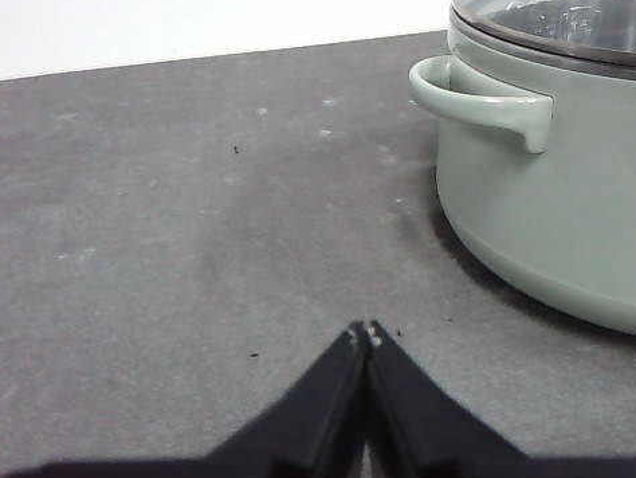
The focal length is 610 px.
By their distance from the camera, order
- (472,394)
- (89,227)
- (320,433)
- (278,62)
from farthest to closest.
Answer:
(278,62), (89,227), (472,394), (320,433)

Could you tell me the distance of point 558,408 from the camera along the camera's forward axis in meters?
0.259

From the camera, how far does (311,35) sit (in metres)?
0.760

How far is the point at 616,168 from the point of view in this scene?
9.06 inches

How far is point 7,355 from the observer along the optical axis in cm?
32.4

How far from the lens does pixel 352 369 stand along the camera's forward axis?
10.7cm

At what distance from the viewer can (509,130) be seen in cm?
25.6

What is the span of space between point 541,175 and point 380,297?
117 mm

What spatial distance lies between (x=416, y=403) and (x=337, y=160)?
39.1cm

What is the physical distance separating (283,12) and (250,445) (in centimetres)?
72.2

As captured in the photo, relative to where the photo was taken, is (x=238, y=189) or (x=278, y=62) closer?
(x=238, y=189)

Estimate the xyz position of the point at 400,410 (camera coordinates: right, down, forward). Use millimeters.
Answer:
(12, 26, 92)

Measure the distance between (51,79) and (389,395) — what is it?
2.359ft

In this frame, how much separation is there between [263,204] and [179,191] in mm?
71

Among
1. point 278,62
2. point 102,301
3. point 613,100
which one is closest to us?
point 613,100

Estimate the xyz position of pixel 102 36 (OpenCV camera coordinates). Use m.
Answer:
(-0.246, -0.233, 0.717)

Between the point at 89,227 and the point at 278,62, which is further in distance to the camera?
the point at 278,62

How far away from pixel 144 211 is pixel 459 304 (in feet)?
0.768

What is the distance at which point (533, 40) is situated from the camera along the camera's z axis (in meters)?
0.241

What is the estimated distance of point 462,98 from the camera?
0.800ft

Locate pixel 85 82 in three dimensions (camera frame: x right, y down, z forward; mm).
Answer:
(-256, -173, 692)

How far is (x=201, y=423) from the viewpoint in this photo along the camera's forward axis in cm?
27.4
